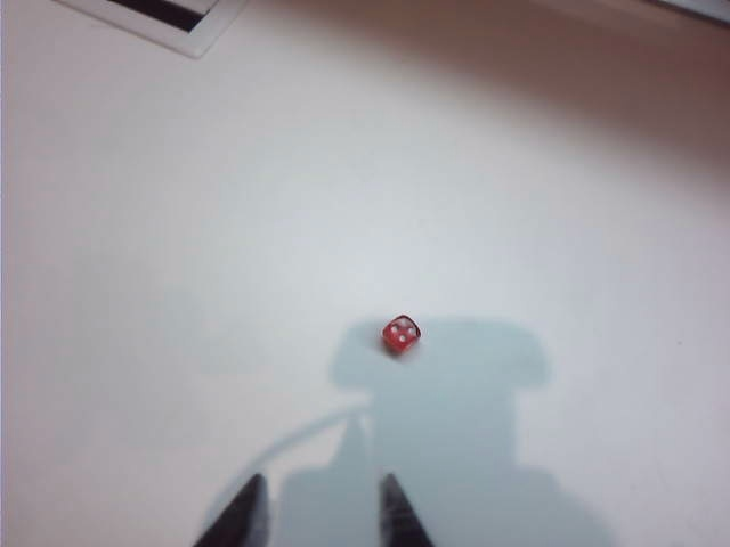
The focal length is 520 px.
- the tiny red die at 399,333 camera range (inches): 8.2
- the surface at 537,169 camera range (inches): 10.0
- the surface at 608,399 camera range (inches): 8.3
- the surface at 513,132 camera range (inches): 10.4
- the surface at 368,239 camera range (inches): 9.4
